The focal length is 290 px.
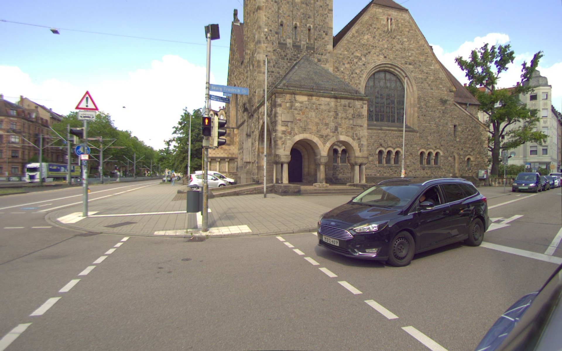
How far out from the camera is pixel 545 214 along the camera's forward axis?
11.0m

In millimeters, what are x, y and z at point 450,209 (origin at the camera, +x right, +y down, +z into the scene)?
(3415, 709, 5727)

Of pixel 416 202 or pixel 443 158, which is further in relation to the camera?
pixel 443 158

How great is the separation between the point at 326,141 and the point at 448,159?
19.8 metres

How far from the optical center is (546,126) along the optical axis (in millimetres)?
57140

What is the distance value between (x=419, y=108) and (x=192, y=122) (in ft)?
108

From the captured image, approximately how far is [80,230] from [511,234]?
11785 millimetres

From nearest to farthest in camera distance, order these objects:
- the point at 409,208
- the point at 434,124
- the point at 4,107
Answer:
the point at 409,208 < the point at 434,124 < the point at 4,107

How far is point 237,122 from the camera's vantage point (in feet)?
112

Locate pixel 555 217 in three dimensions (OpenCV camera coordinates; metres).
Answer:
(9.78, 1.52, 10.21)

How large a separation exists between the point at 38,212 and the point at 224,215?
7.89 metres

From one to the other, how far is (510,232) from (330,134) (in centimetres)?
1344

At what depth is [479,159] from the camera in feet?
114

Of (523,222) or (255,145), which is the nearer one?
(523,222)

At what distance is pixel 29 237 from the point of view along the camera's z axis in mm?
7299

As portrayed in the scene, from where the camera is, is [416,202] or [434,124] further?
[434,124]

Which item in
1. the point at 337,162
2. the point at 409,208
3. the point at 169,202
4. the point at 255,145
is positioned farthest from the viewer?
the point at 337,162

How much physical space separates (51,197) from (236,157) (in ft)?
59.9

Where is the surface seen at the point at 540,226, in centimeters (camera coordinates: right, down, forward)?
(765, 152, 845)

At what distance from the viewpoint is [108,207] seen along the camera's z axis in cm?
1343

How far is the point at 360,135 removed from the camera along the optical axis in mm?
20886

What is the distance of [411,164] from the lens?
101 ft

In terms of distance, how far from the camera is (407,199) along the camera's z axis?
22.1 ft
